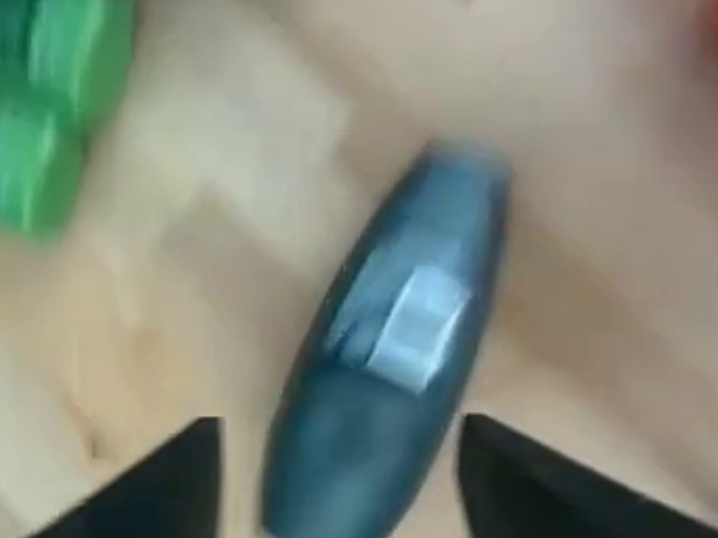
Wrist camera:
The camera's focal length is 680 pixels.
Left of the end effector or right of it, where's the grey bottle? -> right
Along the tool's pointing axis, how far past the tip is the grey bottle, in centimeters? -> 5.5 cm
